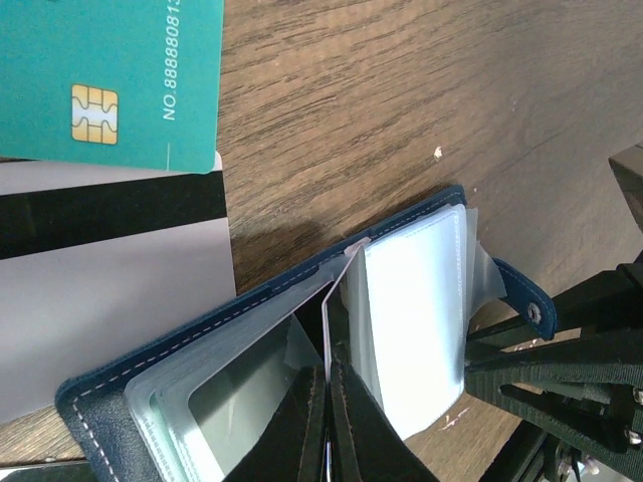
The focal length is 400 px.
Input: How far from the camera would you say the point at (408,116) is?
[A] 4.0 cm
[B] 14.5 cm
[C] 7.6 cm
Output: [B]
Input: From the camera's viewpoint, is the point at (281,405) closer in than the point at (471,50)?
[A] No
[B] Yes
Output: [B]
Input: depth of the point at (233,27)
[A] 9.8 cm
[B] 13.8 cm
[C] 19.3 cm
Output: [A]
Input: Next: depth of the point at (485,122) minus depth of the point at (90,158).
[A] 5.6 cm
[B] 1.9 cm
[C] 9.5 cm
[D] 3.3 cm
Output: [C]
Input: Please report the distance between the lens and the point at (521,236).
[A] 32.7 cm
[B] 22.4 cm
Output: [B]
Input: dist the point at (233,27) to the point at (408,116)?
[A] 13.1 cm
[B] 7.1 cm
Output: [B]
